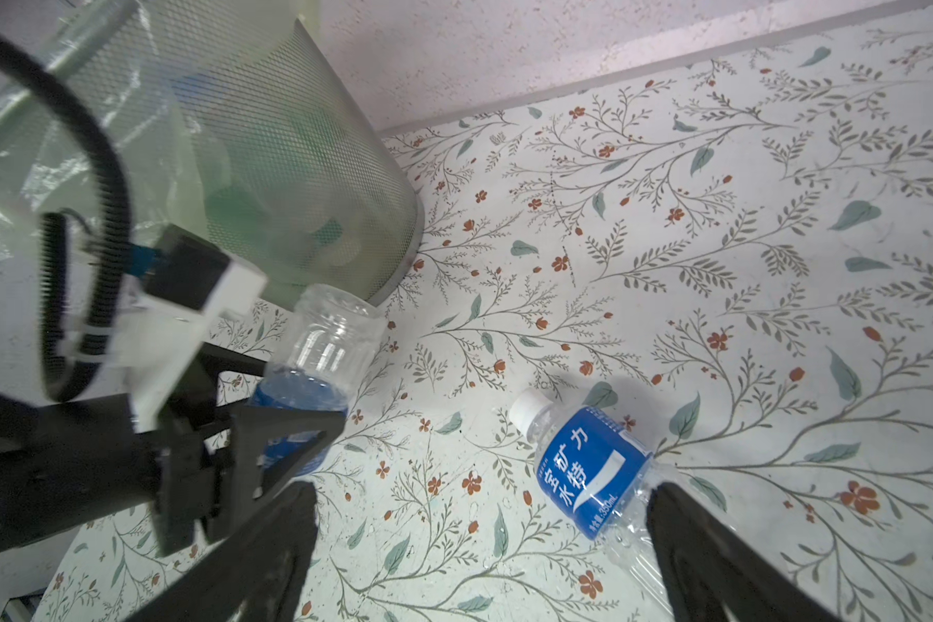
Relative to my fingers, the blue label located at <594, 458> is on my right.
Ignoring sideways offset, the blue label located at <594, 458> is ahead of the fingertips along the gripper's axis by 84 mm.
